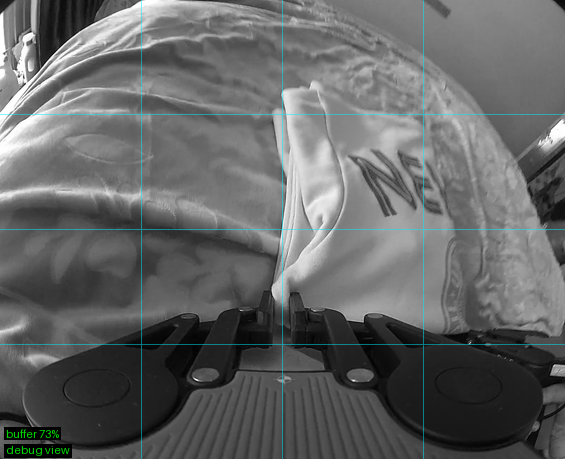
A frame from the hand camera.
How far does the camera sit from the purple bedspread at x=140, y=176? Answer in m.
0.151 m
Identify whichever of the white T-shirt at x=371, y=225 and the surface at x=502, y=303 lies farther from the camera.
the surface at x=502, y=303
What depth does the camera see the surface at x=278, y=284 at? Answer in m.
0.153 m
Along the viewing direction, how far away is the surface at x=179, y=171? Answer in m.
0.175 m
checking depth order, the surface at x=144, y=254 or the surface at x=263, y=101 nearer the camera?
the surface at x=144, y=254
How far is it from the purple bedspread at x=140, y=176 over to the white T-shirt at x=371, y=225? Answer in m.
0.177 m
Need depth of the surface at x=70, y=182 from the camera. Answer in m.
0.113 m
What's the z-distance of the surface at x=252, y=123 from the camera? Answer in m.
0.260 m
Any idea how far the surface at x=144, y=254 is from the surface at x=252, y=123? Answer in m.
0.186 m
